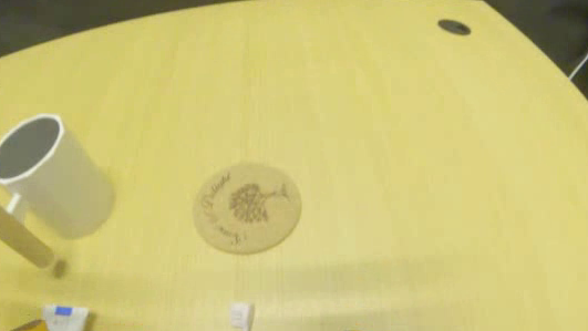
* **estimated 3D distance, the cup located at 44,171 to the coaster located at 246,211 (centimeters):** 17.2
* **width (the coaster located at 246,211) (centimeters):** 9.5
* **the toothbrush located at 241,311 z distance from camera (centimeters):** 24.9
* **the cup located at 44,171 distance from viewpoint (centimeters):** 24.0
